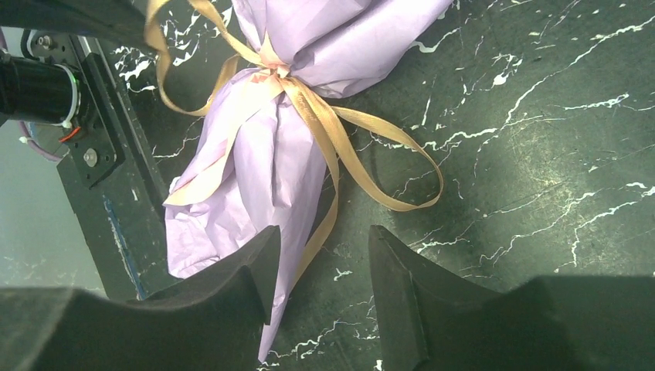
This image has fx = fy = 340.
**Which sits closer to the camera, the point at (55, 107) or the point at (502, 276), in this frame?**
The point at (502, 276)

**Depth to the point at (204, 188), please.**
Around 22.6cm

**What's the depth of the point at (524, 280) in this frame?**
Around 19.5cm

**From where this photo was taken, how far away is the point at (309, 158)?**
Around 19.5cm

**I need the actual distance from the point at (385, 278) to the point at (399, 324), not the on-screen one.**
Around 2.0cm

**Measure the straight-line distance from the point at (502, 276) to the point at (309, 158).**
Around 13.5cm

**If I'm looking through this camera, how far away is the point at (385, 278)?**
Around 10.5cm

